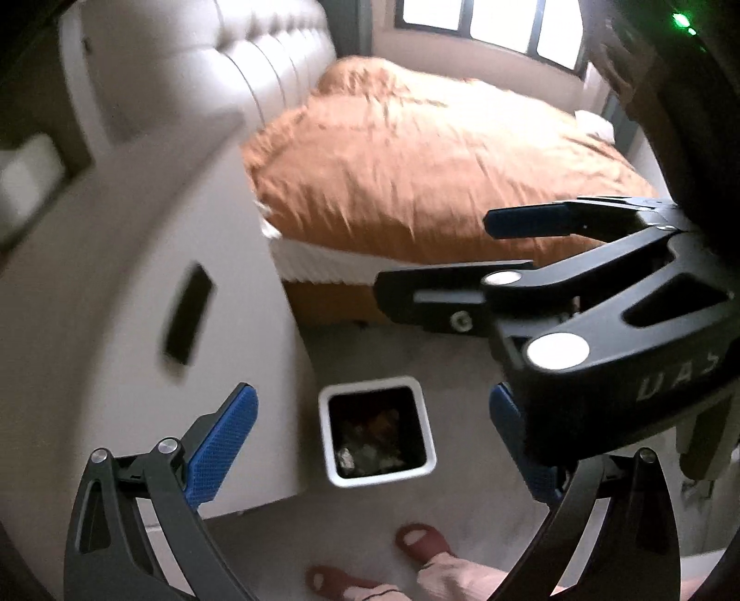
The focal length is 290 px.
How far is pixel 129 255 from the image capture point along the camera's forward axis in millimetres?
97

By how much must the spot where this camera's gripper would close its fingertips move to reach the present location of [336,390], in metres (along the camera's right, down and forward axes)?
(-0.066, 0.128, 0.424)

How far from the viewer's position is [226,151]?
19.9 cm

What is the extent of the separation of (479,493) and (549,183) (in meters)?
0.931

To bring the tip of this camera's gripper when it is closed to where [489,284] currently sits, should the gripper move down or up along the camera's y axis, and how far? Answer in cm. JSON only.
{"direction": "up", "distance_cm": 4.0}

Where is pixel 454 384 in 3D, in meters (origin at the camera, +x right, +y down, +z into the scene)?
(0.270, 0.242, 0.863)

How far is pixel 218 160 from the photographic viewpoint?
7.53 inches

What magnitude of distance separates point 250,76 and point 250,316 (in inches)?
24.49

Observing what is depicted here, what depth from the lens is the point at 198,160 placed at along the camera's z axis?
0.142 meters

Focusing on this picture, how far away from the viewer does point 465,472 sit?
2.331 feet

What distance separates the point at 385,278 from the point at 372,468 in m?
0.697

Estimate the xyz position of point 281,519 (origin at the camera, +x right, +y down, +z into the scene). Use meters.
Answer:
(-0.250, 0.597, 0.618)

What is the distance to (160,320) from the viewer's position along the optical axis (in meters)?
0.147

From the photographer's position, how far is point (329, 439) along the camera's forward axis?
0.499m

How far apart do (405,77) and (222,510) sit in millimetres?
1647

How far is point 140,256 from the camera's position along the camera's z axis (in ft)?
0.346

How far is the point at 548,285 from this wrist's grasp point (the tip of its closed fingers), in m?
0.096

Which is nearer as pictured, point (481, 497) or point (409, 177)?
point (409, 177)

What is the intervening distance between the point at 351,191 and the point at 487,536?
38.90 inches

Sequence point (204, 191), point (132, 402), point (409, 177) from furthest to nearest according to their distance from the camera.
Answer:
point (409, 177), point (204, 191), point (132, 402)

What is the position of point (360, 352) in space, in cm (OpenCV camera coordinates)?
(-3.2, 13.9, 91.7)

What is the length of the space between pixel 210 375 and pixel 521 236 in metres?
0.252

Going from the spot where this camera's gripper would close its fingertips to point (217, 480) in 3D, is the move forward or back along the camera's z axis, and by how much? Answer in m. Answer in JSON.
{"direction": "back", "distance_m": 0.061}

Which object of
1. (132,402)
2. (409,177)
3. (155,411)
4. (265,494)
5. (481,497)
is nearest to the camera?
(132,402)

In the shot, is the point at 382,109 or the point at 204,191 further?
the point at 382,109

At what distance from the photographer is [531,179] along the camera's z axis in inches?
25.32

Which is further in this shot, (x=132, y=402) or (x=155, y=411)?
(x=155, y=411)
